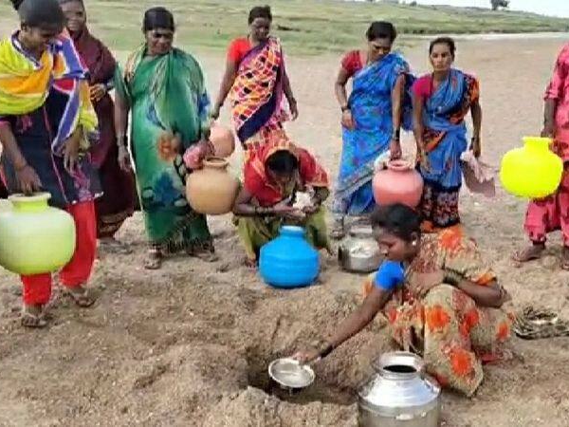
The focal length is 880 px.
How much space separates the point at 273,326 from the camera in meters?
4.34

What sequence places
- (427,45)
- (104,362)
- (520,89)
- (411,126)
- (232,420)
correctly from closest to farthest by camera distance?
(232,420) → (104,362) → (411,126) → (520,89) → (427,45)

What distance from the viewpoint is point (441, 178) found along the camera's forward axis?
5.66 meters

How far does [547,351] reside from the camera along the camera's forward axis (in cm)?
412

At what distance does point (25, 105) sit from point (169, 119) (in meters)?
1.29

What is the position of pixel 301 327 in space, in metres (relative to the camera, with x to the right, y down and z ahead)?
(0.08, 0.56, 4.28)

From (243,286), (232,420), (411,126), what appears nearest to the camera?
(232,420)

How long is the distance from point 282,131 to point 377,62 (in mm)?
839

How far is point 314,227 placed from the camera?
17.5ft

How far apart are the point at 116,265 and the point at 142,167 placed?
62cm

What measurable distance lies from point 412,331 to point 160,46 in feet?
7.83

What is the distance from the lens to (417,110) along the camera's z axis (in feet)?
18.1

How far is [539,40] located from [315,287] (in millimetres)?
29686

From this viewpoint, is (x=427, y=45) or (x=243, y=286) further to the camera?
(x=427, y=45)

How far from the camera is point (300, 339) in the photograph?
4214mm

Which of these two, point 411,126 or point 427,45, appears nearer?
point 411,126

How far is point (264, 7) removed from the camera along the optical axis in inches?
246

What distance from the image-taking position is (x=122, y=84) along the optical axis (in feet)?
17.4

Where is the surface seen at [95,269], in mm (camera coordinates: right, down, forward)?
(-1131, 338, 5307)

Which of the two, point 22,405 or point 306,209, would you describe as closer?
point 22,405

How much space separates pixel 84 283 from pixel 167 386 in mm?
1259

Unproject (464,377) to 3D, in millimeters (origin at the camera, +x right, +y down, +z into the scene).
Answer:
(739, 672, 3610)

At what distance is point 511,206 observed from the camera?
22.5 feet
